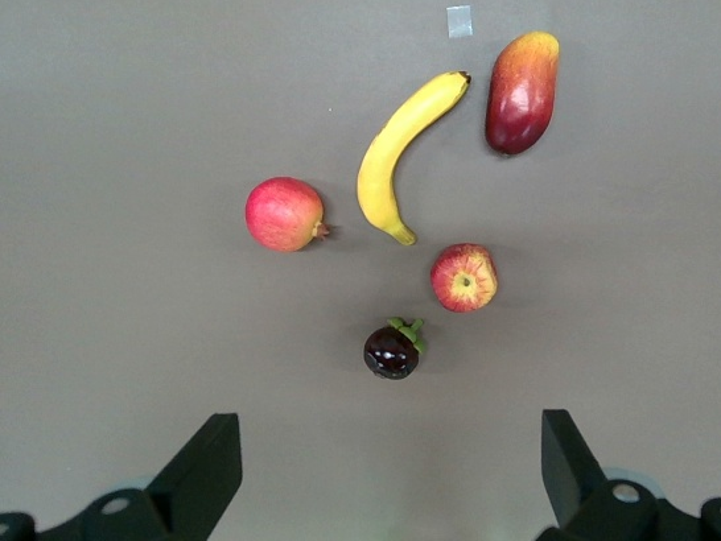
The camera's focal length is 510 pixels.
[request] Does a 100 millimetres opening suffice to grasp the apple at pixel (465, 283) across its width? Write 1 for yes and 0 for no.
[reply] 1
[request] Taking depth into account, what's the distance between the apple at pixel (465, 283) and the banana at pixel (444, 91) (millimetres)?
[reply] I get 192 millimetres.
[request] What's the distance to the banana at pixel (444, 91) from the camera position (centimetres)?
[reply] 50.5 centimetres, roughly.
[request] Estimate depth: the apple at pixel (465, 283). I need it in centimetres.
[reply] It's 51.8 centimetres away.
